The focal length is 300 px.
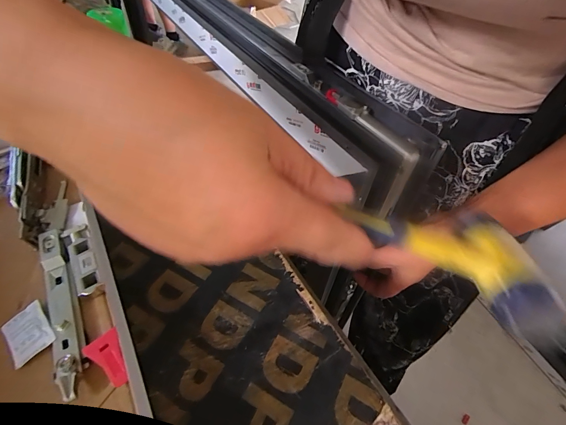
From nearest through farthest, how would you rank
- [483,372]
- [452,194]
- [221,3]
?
[452,194] → [221,3] → [483,372]

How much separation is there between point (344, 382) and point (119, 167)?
0.188 meters

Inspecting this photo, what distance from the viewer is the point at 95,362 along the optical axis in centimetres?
19.1

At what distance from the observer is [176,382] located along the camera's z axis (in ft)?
0.646

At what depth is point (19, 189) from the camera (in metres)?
0.265

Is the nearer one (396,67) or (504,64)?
(504,64)

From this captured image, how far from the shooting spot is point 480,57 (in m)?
0.236

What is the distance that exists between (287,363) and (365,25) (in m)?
0.288

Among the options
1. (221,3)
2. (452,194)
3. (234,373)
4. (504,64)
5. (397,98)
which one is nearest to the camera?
(234,373)

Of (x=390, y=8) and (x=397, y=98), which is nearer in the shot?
(x=390, y=8)

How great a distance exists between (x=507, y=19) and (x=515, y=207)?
0.152 m

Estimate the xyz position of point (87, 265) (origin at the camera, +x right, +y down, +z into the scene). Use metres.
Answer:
(-0.149, 0.040, 0.231)

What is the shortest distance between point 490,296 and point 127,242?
0.268 m

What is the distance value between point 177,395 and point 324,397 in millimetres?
94

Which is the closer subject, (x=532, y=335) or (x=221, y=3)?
(x=221, y=3)

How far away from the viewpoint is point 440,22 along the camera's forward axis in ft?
0.753

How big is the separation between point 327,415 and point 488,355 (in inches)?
43.93

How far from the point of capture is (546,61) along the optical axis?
0.752ft

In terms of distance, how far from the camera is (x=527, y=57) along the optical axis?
0.749 ft

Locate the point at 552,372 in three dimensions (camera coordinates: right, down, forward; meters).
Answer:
(0.849, 0.502, 0.954)

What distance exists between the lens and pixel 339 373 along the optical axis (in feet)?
0.672

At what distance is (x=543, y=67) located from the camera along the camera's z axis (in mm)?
233

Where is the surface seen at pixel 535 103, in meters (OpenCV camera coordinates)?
(0.214, -0.092, 0.256)
